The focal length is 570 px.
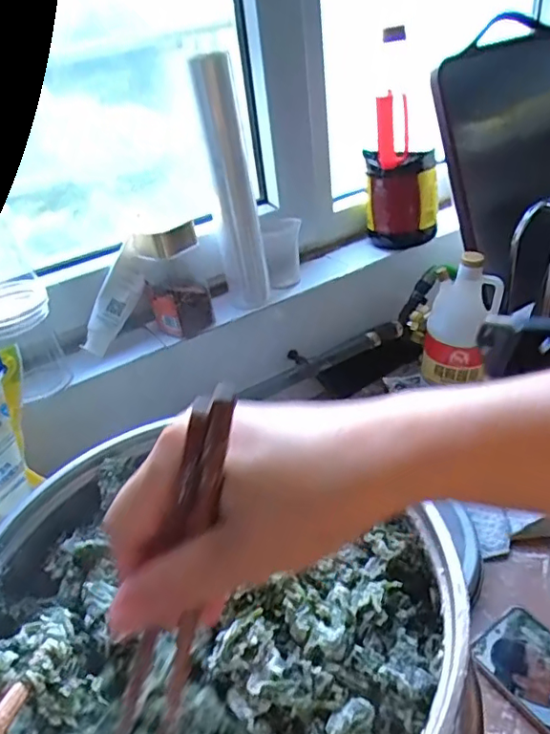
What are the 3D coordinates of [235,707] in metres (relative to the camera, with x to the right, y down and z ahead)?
(-0.019, 0.161, 0.268)

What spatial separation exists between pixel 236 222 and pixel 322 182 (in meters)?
0.183

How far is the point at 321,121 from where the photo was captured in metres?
0.811

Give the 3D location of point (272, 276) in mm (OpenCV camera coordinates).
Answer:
(-3, -124, 779)

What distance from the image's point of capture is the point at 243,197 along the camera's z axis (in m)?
0.714

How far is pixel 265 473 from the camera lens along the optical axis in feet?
0.612

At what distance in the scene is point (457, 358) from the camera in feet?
2.472

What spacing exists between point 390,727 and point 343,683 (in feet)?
0.096

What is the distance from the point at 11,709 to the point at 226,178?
614 mm

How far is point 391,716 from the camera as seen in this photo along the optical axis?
0.860 ft

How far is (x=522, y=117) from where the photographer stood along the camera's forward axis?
89.4cm

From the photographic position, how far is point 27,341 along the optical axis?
0.640 metres

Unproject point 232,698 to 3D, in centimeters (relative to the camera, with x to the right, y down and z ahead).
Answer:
(-2.0, 15.9, 27.2)

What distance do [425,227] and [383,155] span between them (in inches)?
4.91

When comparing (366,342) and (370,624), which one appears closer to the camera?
(370,624)

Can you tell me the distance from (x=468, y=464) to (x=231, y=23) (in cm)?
70.3

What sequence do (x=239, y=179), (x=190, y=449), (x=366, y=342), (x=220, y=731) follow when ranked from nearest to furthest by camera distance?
(x=190, y=449) → (x=220, y=731) → (x=239, y=179) → (x=366, y=342)

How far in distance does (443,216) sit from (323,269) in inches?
10.40

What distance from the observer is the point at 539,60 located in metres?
0.779

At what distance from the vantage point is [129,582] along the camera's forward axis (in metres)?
0.201

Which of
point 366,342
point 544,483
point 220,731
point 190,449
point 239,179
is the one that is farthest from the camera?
point 366,342

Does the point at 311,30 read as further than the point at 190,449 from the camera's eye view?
Yes

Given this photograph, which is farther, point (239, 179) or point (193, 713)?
point (239, 179)
